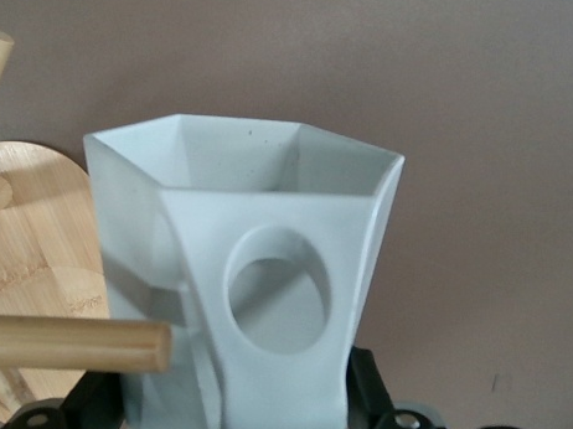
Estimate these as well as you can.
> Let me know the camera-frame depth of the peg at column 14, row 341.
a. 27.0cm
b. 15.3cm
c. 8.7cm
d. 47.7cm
c
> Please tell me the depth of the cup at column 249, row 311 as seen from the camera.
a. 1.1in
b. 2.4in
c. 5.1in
c
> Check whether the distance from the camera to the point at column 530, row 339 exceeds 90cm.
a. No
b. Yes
a
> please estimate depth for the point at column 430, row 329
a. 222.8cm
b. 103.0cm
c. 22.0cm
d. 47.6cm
d
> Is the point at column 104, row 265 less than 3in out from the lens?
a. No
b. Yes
a
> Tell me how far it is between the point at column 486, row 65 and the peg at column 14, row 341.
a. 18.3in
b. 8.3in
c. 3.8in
a
